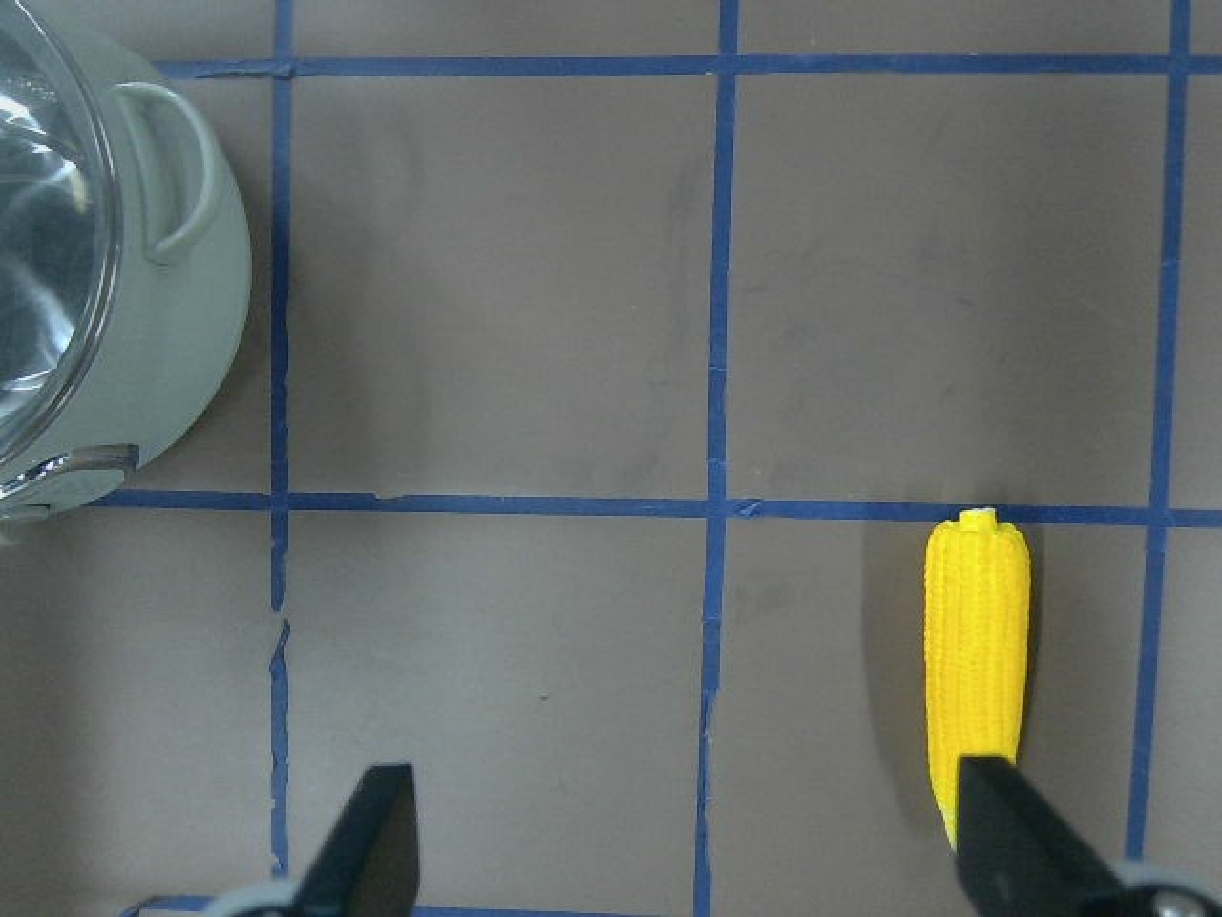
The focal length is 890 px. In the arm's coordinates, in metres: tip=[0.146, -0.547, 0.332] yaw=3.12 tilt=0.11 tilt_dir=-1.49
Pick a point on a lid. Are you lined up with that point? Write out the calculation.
Lid: pixel (58, 176)
Going straight down, the gripper lands at: (650, 571)
Error right in the image ≈ -0.282 m
Error up in the image ≈ 0.205 m
Image right, in the arm's axes = (cos(yaw), sin(yaw)) = (cos(3.12), sin(3.12)) = (-1.000, 0.022)
Image up, in the arm's axes = (-sin(yaw), cos(yaw)) = (-0.022, -1.000)
Move = error right × image right + error up × image up = -0.282 × (-1.000, 0.022) + 0.205 × (-0.022, -1.000) = (0.277, -0.211) m
Target = tip + move = (0.146, -0.547) + (0.277, -0.211) = (0.423, -0.758) m
Distance to move = √(0.277² + (-0.211)²) = 0.348 m
Lined up (within 0.02 m)? 0.348 ≥ 0.02, so no
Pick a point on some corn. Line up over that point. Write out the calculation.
Corn: pixel (978, 562)
Going straight down, the gripper lands at: (650, 571)
Error right in the image ≈ 0.162 m
Error up in the image ≈ 0.006 m
Image right, in the arm's axes = (cos(yaw), sin(yaw)) = (cos(3.12), sin(3.12)) = (-1.000, 0.022)
Image up, in the arm's axes = (-sin(yaw), cos(yaw)) = (-0.022, -1.000)
Move = error right × image right + error up × image up = 0.162 × (-1.000, 0.022) + 0.006 × (-0.022, -1.000) = (-0.162, -0.002) m
Target = tip + move = (0.146, -0.547) + (-0.162, -0.002) = (-0.016, -0.549) m
Distance to move = √((-0.162)² + (-0.002)²) = 0.162 m
Lined up before moving (within 0.02 m)? 0.162 ≥ 0.02, so no
